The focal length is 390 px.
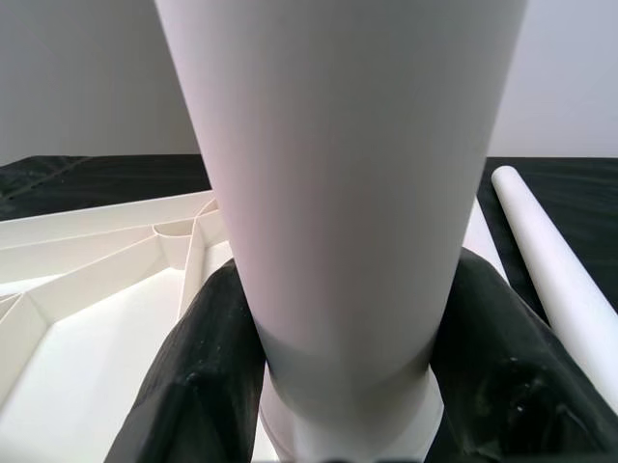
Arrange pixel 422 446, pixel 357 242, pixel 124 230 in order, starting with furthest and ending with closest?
pixel 124 230
pixel 422 446
pixel 357 242

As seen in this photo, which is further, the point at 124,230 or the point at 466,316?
the point at 124,230

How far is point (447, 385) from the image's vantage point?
0.222 ft

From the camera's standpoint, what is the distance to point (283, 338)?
6.3 centimetres

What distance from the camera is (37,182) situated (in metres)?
0.644

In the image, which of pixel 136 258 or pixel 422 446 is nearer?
pixel 422 446

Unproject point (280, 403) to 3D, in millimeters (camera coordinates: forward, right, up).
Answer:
(80, -6, -36)

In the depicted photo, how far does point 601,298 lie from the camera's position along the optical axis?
0.218m

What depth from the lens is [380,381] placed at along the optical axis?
6.6cm

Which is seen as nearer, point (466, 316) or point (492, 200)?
point (466, 316)

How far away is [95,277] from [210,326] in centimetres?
27.0

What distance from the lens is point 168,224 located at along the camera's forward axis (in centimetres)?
32.2

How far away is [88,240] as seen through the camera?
321 millimetres

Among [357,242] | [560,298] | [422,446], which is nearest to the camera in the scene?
[357,242]

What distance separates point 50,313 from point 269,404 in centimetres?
25.7

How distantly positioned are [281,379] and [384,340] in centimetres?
2.4

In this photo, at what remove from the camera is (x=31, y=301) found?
266mm

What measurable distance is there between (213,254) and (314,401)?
10.14 inches

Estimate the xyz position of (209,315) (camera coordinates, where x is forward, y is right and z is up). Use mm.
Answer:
(64, -16, -15)

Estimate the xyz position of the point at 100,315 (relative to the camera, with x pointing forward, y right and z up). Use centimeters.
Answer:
(27.7, -14.8, -6.4)

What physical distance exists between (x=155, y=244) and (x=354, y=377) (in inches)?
10.90

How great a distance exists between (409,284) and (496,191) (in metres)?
0.360

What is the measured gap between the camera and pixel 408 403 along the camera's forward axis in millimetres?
75
